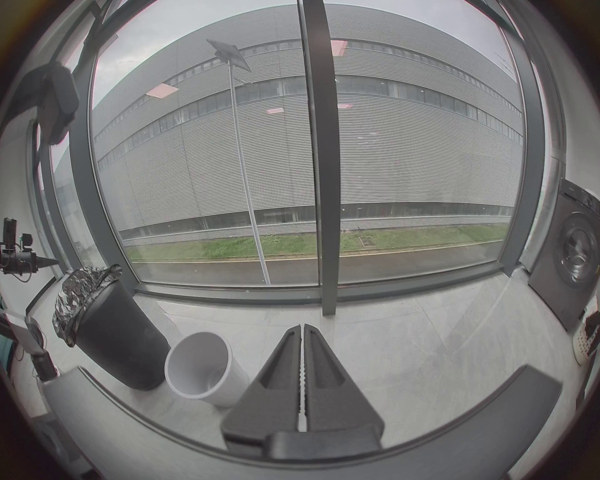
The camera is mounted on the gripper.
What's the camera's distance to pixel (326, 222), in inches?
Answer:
20.7
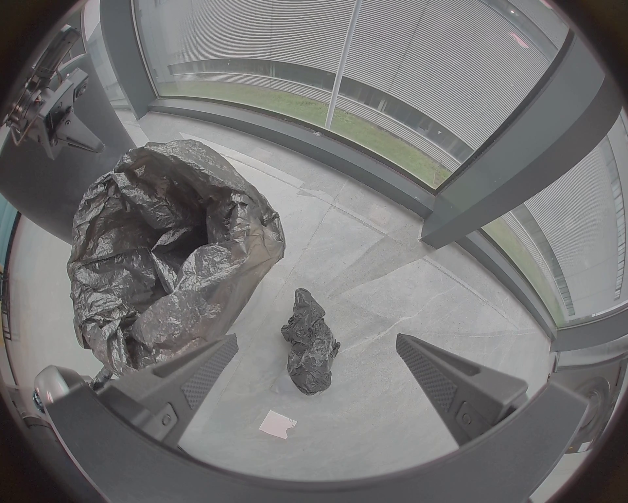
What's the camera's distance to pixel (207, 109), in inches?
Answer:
17.8
